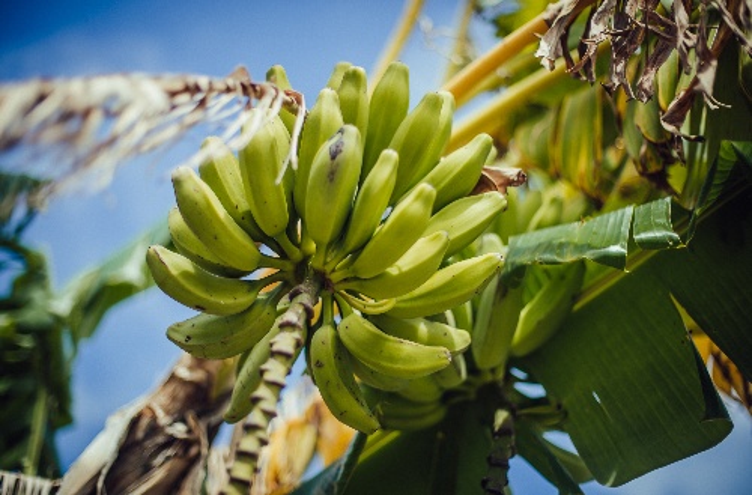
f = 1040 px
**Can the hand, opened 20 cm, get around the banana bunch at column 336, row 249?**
No.

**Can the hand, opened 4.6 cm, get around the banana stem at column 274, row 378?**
Yes.

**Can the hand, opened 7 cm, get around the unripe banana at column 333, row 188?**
Yes.

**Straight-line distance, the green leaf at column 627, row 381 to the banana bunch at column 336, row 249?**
38.1 cm.

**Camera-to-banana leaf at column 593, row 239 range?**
105.8 cm.

